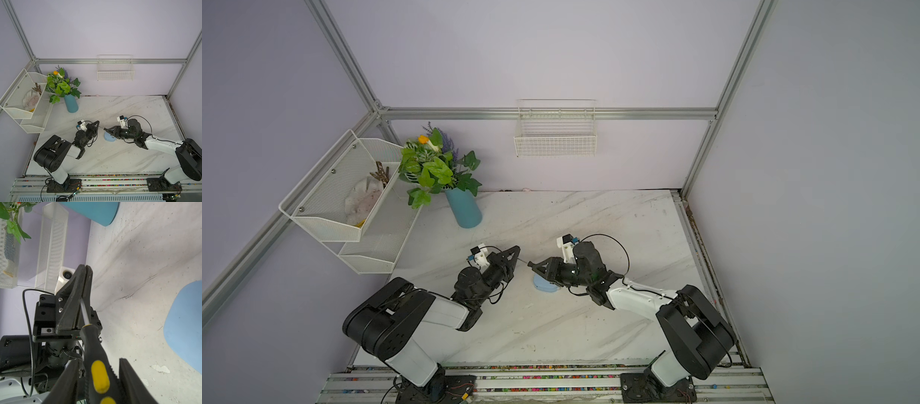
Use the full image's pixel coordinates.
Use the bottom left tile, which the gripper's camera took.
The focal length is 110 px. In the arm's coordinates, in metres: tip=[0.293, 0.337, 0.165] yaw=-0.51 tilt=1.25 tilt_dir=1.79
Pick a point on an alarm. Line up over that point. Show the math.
Alarm: at (196, 327)
Going straight down, the gripper lands at: (176, 358)
Gap right in the picture ≈ 0.028 m
Gap up in the picture ≈ 0.032 m
Picture right, in the arm's axes = (cos(yaw), sin(yaw)) = (cos(-0.51), sin(-0.51)) = (0.873, -0.488)
Picture up, in the arm's axes = (-sin(yaw), cos(yaw)) = (0.488, 0.873)
Move = gap right * picture right + gap up * picture up = 0.028 * (0.873, -0.488) + 0.032 * (0.488, 0.873) = (0.040, 0.014) m
Target = tip + move = (0.293, 0.337) + (0.040, 0.014) = (0.333, 0.351) m
Length of the move = sqrt(0.040^2 + 0.014^2) = 0.042 m
Lined up to begin with (within 0.02 m)? 0.042 >= 0.02, so no
